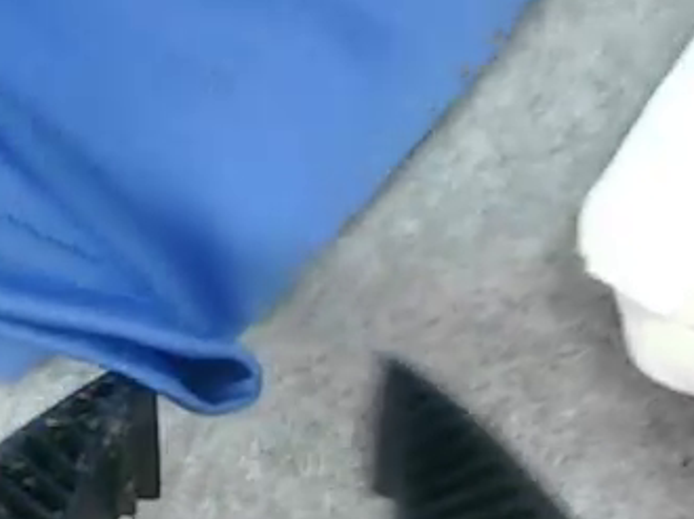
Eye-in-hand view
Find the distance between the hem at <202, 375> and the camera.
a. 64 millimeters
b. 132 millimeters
b

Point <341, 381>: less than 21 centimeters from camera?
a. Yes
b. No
a

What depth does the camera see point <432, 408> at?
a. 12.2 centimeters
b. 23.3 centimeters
a

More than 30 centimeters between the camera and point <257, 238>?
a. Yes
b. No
b

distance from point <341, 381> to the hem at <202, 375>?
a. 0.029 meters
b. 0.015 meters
a

